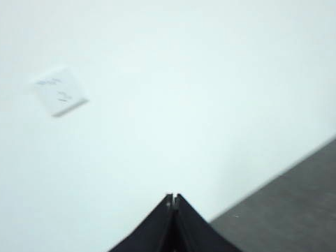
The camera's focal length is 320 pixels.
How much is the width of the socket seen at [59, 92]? The socket seen at [59, 92]: about 9.5 cm.
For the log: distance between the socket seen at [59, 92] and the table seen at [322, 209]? About 67.5 cm apart.
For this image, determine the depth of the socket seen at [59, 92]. Looks like 73.4 cm.
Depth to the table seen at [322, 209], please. Looks like 75.4 cm.
